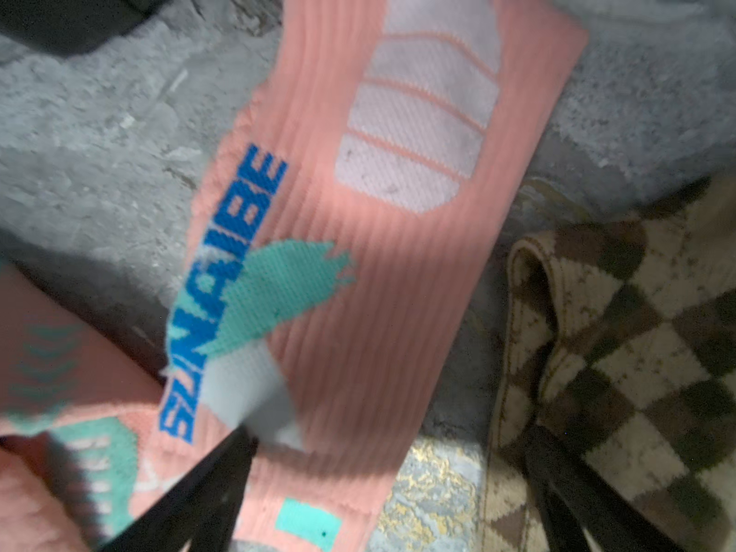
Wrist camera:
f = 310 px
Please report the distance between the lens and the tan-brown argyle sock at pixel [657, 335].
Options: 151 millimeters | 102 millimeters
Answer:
102 millimeters
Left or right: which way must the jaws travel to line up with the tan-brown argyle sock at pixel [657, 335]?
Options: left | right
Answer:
right
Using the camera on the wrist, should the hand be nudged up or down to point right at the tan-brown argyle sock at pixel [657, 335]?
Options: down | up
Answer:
up
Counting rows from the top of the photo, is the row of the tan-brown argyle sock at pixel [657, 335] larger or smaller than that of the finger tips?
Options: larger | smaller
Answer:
smaller
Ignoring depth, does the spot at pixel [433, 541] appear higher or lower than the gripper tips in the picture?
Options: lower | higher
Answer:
lower
